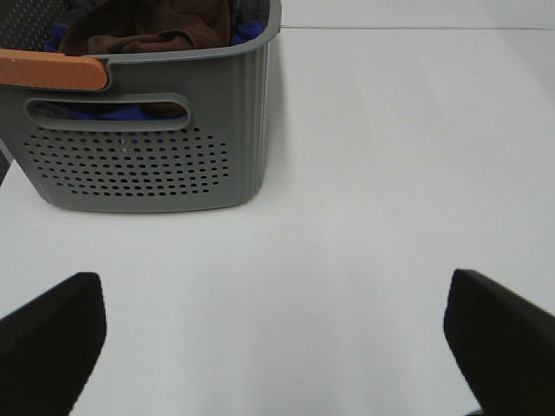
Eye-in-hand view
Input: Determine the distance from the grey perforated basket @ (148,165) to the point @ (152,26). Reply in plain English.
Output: Straight-line distance, the grey perforated basket @ (148,165) to the point @ (152,26): 173 mm.
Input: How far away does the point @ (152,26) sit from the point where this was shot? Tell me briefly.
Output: The depth of the point @ (152,26) is 460 mm.
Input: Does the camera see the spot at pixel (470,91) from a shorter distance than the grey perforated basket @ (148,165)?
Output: no
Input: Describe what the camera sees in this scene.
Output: A container with rows of small holes sits at the upper left of a plain white surface, with brown and blue fabric inside it and an orange piece at its rim. The rest of the surface is mostly empty. Two dark gripper fingers reach in from the lower left and lower right.
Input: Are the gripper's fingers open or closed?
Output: The fingers are open, with a wide gap between them.
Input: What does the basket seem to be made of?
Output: Molded plastic
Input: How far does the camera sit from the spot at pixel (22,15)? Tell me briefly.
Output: The spot at pixel (22,15) sits 445 mm from the camera.
